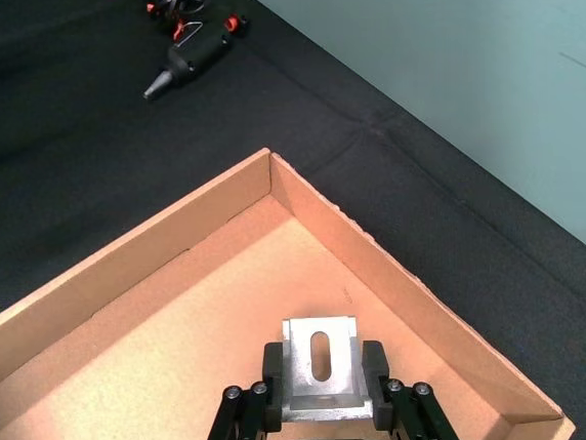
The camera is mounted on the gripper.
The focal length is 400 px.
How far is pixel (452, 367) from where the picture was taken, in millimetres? 216
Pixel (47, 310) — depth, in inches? 7.6
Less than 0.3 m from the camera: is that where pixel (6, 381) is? Yes
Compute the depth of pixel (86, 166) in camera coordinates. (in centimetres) 27.4
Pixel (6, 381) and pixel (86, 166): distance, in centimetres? 13.8
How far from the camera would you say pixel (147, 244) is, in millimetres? 215
